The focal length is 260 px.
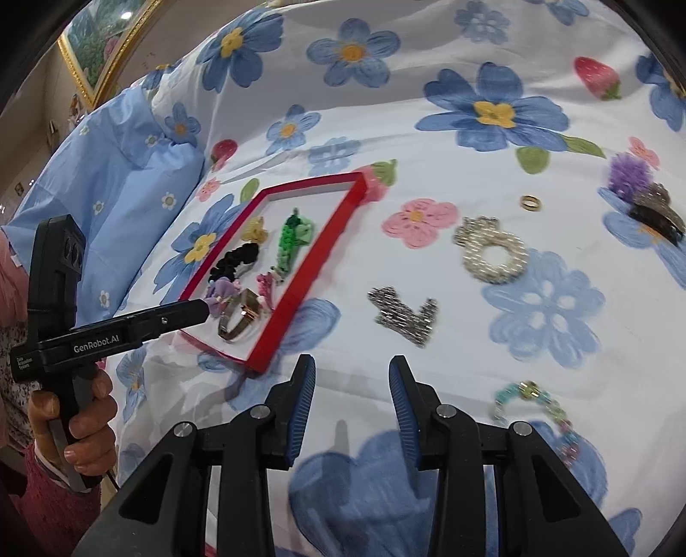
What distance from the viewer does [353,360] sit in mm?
199

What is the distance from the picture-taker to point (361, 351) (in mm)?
203

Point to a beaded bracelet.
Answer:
(536, 407)

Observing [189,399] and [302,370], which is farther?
[189,399]

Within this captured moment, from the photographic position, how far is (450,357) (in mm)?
173

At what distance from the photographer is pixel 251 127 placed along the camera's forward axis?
1.754 feet

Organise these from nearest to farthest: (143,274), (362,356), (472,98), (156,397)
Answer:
1. (362,356)
2. (156,397)
3. (472,98)
4. (143,274)

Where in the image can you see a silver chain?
[403, 317]

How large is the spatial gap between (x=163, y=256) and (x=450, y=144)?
628mm

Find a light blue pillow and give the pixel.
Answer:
(120,184)

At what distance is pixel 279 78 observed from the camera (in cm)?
41.5

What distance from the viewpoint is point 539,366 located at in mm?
140

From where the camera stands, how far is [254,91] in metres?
0.450

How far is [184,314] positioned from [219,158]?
649 mm

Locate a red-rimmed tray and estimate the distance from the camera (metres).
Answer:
[300,283], 0.260 metres

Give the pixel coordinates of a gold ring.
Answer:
(531, 202)

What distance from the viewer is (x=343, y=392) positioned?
18.3 centimetres

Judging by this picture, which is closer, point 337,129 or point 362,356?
point 362,356

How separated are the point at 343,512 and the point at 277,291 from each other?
0.235 meters

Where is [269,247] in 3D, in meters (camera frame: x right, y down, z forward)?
(-0.114, -0.067, 0.361)

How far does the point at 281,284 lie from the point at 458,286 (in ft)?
0.629

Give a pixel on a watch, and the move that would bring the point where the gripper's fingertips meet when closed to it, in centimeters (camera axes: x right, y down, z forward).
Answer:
[238,319], offset (-12.9, -0.6, 15.8)

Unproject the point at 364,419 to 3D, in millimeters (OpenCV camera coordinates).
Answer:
(11, 85, 163)
